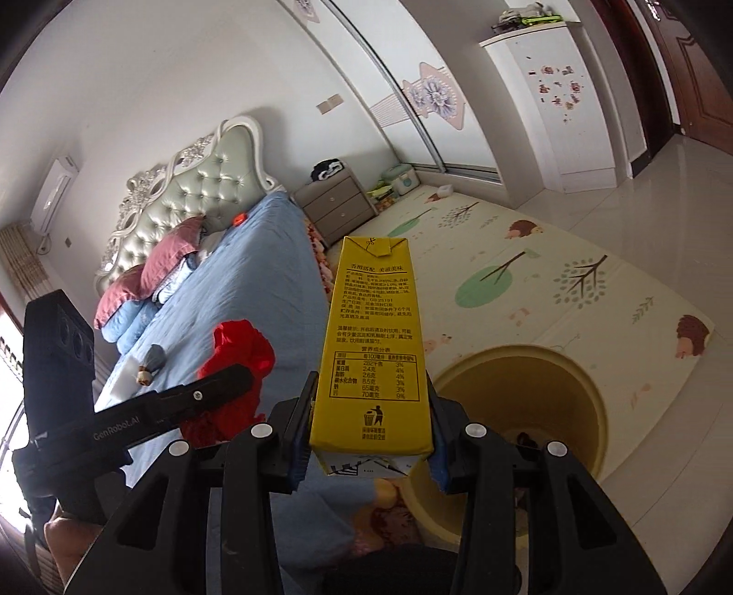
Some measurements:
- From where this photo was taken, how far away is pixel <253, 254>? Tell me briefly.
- The depth of pixel <253, 254> is 26.7 inches.
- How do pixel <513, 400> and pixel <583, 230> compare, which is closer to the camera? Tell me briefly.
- In the depth comparison of pixel <513, 400> and pixel <583, 230>, the closer one is pixel <513, 400>.
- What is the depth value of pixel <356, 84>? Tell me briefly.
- The camera sees pixel <356, 84> at a depth of 64.2 inches.
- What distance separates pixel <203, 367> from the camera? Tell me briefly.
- Along the camera's viewing axis, pixel <203, 367> is 6.0 inches out.
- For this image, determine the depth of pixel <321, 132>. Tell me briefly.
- Along the camera's viewing axis, pixel <321, 132> is 73.6 inches out.
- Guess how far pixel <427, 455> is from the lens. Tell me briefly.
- Measured from the camera, pixel <427, 455> is 3.0 inches away.
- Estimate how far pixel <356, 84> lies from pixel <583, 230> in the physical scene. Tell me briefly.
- Pixel <583, 230> and pixel <356, 84> sit about 69.9 inches from each other.
